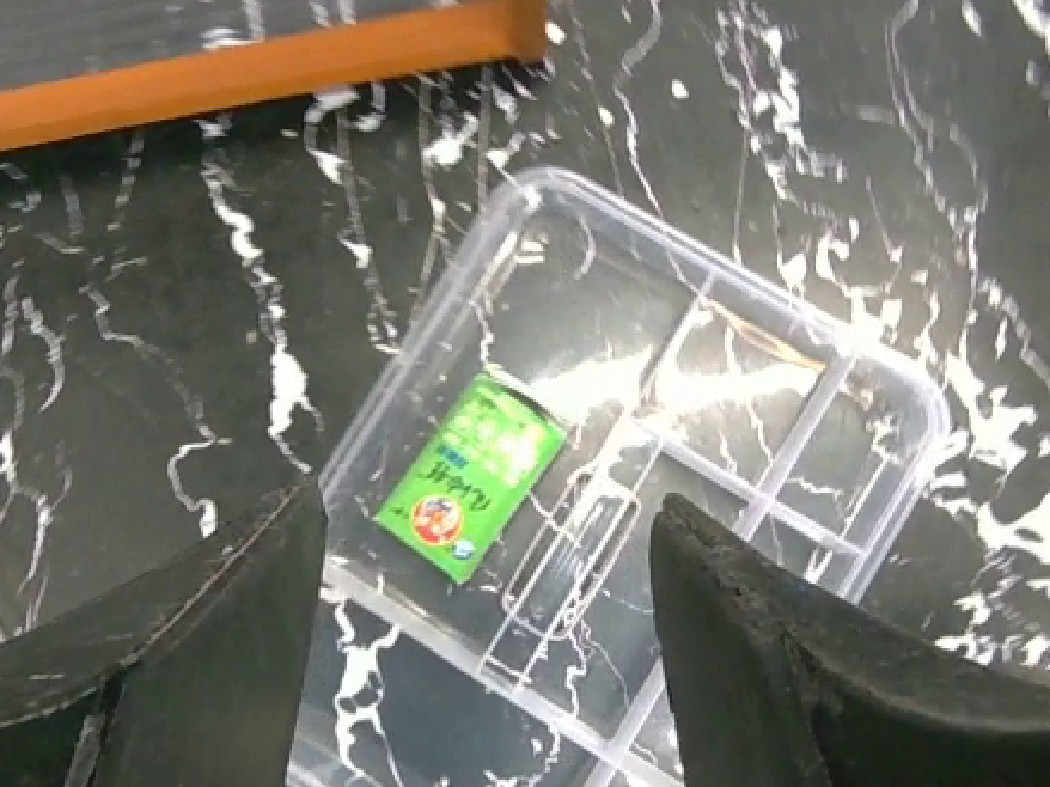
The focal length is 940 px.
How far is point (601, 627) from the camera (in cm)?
30.0
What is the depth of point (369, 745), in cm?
30.0
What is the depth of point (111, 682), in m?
0.074
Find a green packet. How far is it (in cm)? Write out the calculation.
Pixel: (486, 458)
Endpoints: (418, 551), (529, 398)
Size in pixels = sqrt((529 - 418)^2 + (551 - 398)^2) = 189 px
Actual size: about 5.7 cm
Depth = focal length * actual size / size in pixels = 940 * 5.7 / 189 = 28.3 cm
